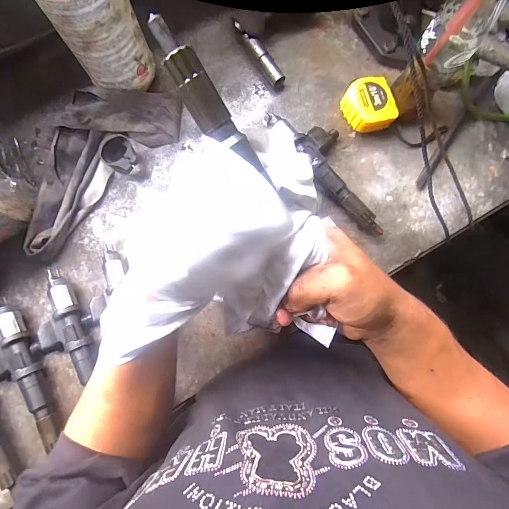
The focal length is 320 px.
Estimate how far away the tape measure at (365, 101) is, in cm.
42.4
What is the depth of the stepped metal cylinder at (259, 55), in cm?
44.4
